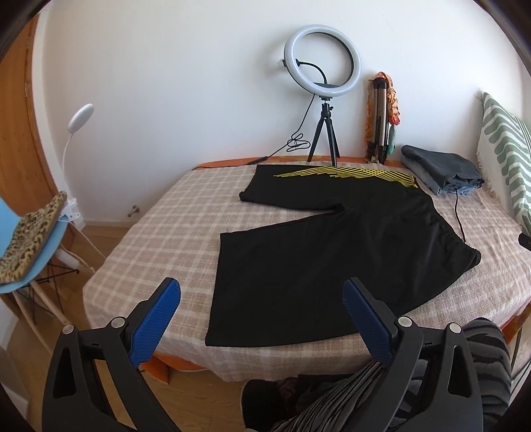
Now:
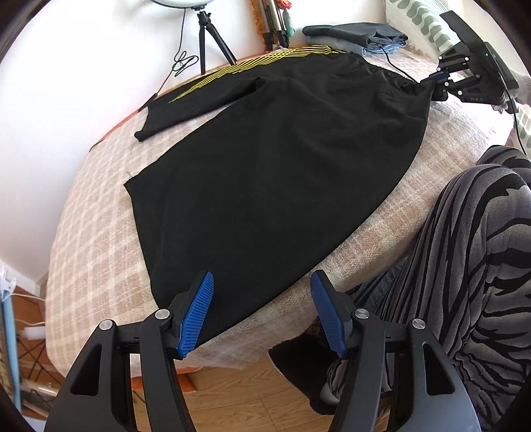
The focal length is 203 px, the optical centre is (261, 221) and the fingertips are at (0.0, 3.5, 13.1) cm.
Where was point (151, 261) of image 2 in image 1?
[217, 294]
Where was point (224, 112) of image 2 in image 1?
[307, 220]
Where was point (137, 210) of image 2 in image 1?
[222, 258]
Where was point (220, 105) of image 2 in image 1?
[307, 209]
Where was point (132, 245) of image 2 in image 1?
[209, 276]
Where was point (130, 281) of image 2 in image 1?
[198, 296]
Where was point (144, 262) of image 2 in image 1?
[213, 291]
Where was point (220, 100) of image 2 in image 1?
[309, 206]
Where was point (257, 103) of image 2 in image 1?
[330, 225]
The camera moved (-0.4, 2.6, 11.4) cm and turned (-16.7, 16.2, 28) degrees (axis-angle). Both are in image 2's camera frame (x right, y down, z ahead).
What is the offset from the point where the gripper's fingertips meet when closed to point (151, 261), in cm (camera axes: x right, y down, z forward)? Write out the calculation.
Same point in image 1: (217, 294)
Lens distortion: too large to triangulate
Estimated depth: about 14.4 cm
Right of the camera: about -8.8 cm
Down from the camera: about 3.2 cm
Offset = (right, down, depth) - fingertips = (-8.8, 3.2, 14.4) - (0.0, 3.5, 13.1) = (-8.8, -0.3, 1.3) cm
Between the fingers? no
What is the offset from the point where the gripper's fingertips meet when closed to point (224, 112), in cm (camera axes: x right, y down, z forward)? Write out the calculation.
Same point in image 1: (307, 220)
Lens distortion: too large to triangulate
Estimated depth: about 23.3 cm
Right of the camera: about -4.8 cm
Down from the camera: about -14.0 cm
Offset = (right, down, depth) - fingertips = (-4.8, -14.0, 23.3) - (0.0, 3.5, 13.1) = (-4.8, -17.5, 10.2) cm
Between the fingers? no
